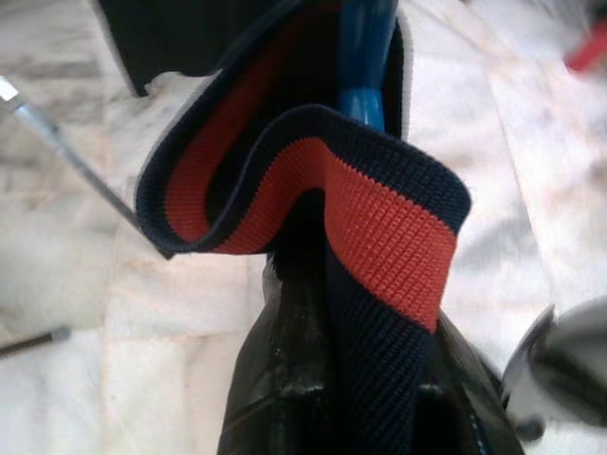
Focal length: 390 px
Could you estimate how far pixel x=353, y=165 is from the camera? 2.2 in.
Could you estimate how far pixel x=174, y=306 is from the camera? 29.6 in.
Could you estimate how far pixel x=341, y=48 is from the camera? 2.7 in.
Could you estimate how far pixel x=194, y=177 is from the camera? 3.3 in.
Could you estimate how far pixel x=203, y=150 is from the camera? 3.3 in.
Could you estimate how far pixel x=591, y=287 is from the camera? 31.3 in.
